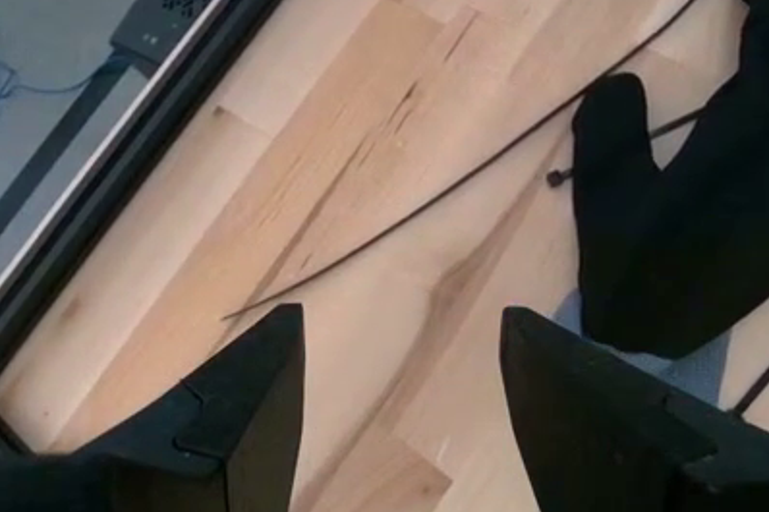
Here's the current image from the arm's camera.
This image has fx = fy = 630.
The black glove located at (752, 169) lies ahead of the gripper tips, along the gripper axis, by 15.6 cm.
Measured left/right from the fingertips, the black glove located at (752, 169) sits 15.5 cm right.
